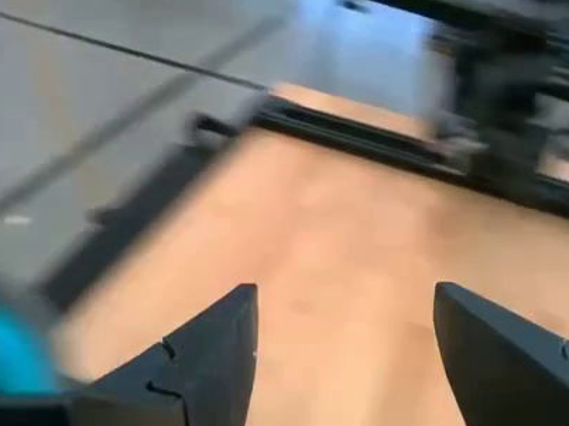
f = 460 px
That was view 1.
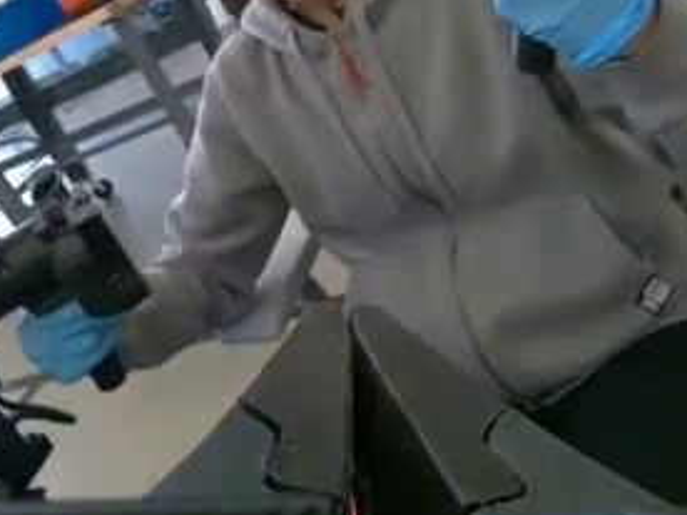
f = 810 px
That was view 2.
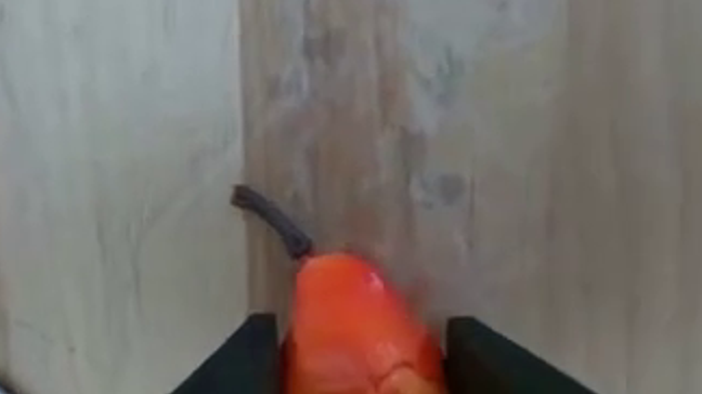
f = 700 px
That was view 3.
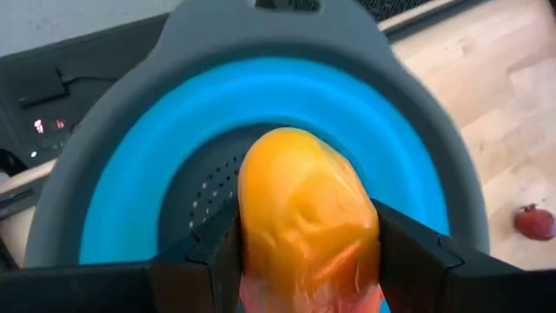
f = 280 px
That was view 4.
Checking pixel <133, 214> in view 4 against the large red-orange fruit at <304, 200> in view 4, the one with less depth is the large red-orange fruit at <304, 200> in view 4.
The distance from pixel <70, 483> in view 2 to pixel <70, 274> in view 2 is 1.96 m.
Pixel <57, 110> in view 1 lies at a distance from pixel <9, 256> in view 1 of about 1.04 m.
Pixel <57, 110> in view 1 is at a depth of 2.39 m.
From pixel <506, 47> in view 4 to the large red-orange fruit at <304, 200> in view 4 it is 0.56 m.
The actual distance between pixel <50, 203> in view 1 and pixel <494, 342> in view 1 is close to 2.02 m.
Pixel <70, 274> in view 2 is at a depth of 0.58 m.
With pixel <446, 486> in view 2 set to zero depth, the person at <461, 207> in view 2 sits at 0.66 m.
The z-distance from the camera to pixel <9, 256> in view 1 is 1.62 m.
